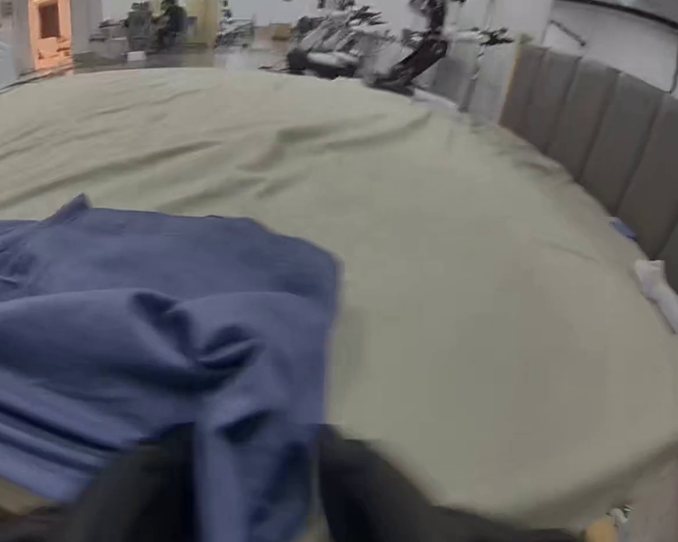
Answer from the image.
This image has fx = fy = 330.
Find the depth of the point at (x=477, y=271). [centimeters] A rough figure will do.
approximately 27 cm

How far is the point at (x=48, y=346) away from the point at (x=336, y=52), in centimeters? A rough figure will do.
approximately 480 cm

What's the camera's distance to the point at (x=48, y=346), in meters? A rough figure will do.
approximately 0.09 m

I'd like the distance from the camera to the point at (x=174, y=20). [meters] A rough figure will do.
approximately 4.94 m

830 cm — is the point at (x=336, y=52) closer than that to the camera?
yep

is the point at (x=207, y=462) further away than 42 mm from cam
yep

